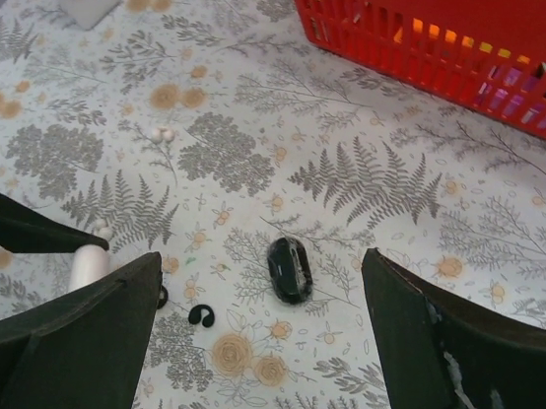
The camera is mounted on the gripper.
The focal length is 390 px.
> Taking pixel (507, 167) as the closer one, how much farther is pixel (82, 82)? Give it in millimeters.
147 mm
